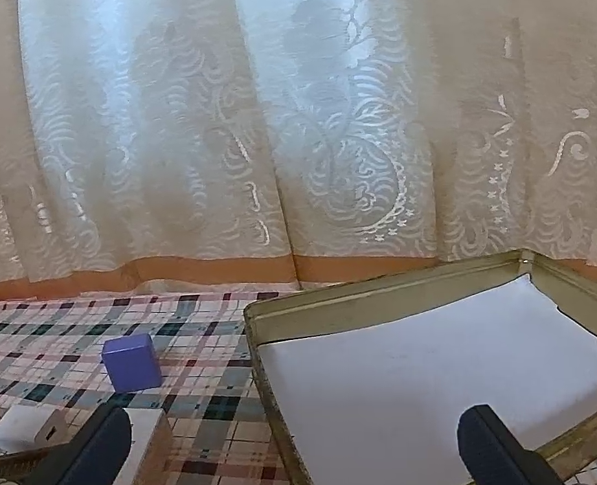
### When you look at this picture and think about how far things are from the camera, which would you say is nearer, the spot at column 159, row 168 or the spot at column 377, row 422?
The spot at column 377, row 422 is nearer the lens.

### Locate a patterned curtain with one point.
column 289, row 74

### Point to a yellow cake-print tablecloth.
This photo doesn't show any yellow cake-print tablecloth.

